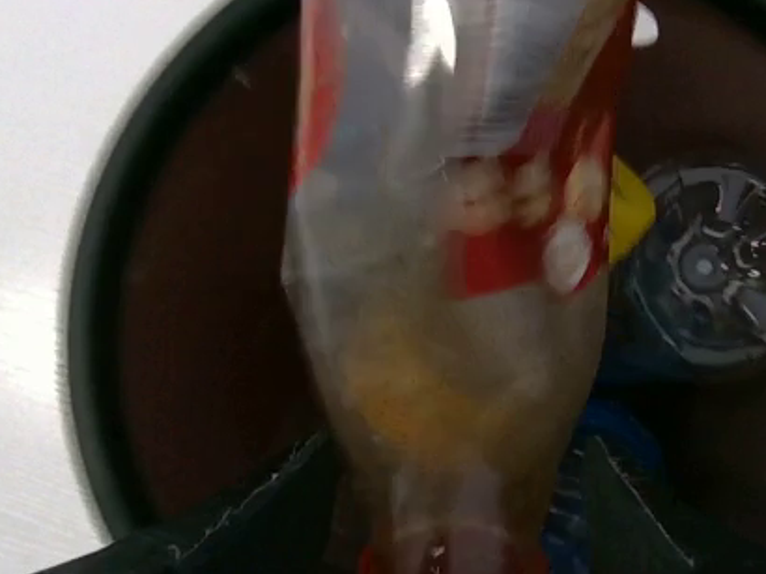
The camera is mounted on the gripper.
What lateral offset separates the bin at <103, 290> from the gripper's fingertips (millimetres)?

78 mm left

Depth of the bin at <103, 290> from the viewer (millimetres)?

around 161 mm

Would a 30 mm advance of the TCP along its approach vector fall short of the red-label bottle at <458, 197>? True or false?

false

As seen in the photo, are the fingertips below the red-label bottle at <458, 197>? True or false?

true

